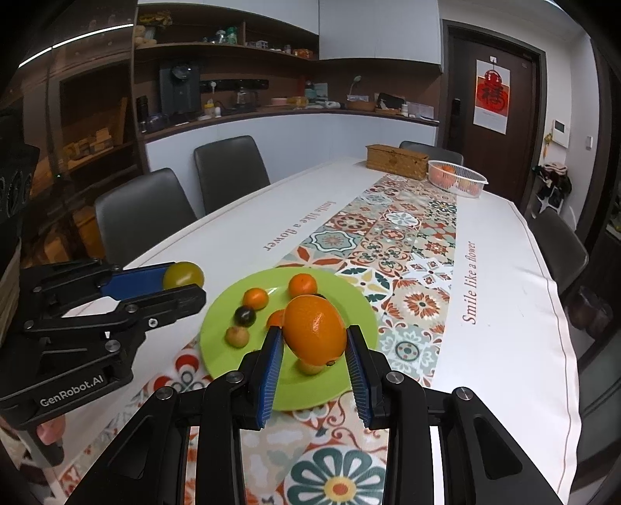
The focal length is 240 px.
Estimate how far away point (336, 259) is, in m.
0.419
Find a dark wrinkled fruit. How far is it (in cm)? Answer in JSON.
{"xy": [244, 316], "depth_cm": 28.3}
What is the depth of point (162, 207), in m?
0.747
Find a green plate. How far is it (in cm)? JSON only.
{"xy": [298, 391], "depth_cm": 21.7}
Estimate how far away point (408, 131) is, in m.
1.524
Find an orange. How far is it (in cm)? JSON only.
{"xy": [313, 328], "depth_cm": 10.8}
